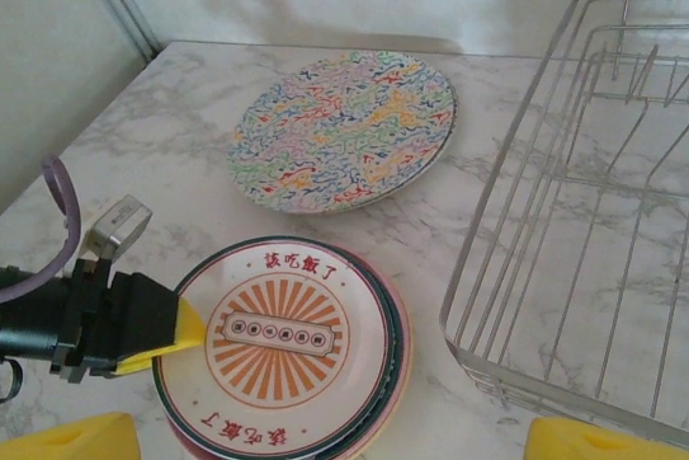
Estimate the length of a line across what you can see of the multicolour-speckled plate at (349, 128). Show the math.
True span ≈ 25.1 cm
Edge pixels: (231, 170), (454, 95)
Span in pixels = √((454 − 231)² + (170 − 95)²) = 235 px
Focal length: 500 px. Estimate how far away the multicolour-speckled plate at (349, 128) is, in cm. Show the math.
Depth = focal length × true span ÷ span in pixels = 500 × 25.1 ÷ 235 = 53.4 cm
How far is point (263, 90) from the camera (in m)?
0.667
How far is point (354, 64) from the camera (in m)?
0.606
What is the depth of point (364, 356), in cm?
37.6
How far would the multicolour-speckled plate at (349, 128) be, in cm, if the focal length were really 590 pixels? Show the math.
Depth = focal length × true span ÷ span in pixels = 590 × 25.1 ÷ 235 = 63.0 cm
